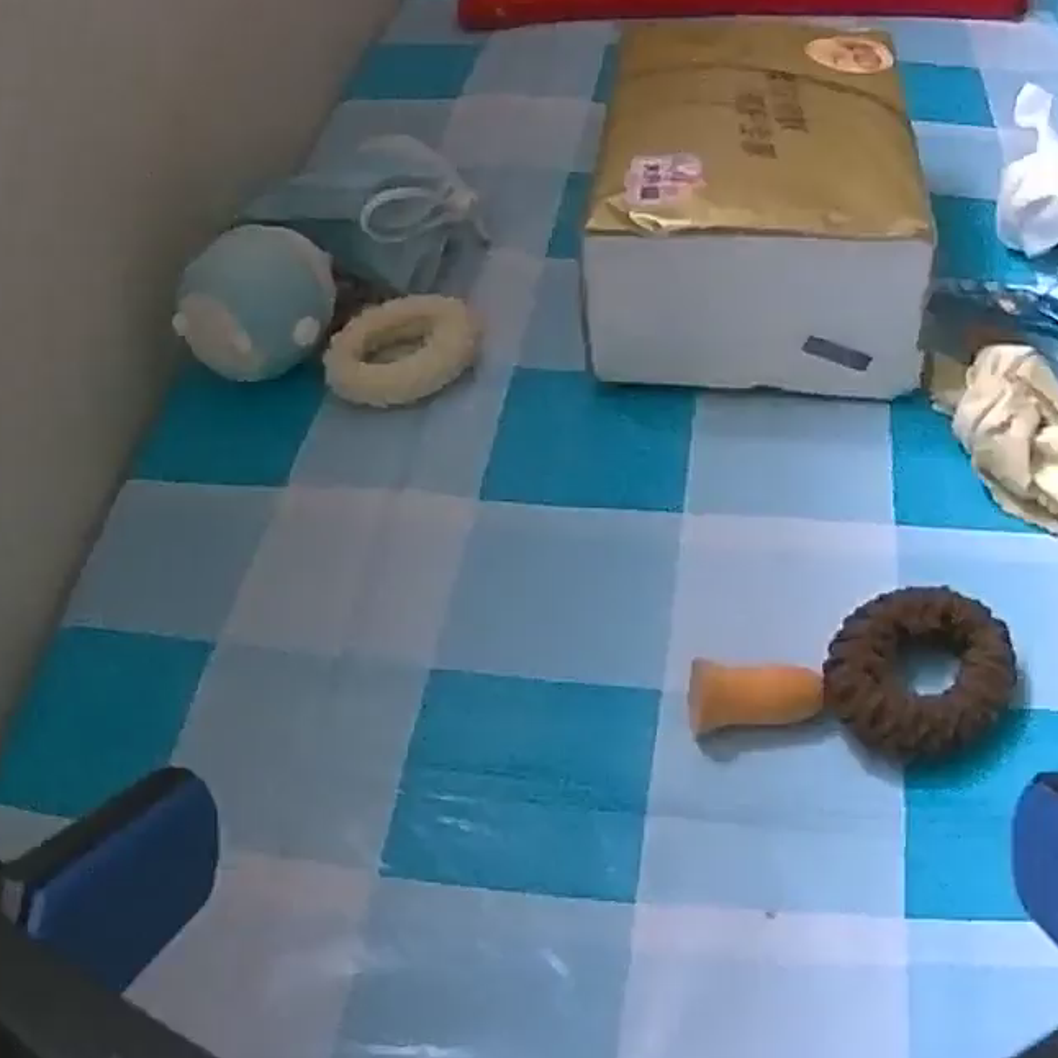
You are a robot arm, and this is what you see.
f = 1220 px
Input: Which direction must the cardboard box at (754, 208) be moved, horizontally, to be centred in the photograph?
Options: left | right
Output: left
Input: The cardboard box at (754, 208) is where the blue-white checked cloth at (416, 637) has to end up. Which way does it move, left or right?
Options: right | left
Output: right
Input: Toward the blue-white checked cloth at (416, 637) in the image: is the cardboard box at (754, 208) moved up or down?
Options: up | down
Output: down
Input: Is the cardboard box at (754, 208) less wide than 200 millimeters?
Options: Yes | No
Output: Yes
